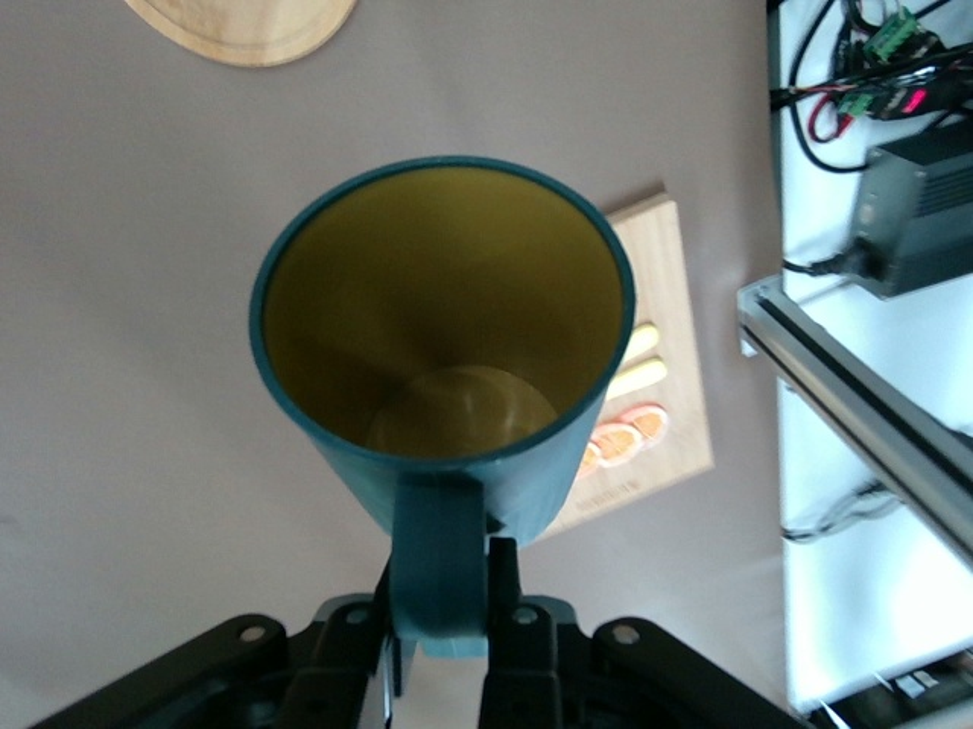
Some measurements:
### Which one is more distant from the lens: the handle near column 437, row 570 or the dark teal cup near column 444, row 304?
The dark teal cup

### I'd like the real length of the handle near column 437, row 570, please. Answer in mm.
Around 31 millimeters

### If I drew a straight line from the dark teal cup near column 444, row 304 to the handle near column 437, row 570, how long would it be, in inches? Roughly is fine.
Around 4 inches

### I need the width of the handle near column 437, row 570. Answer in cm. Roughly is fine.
Around 2 centimeters

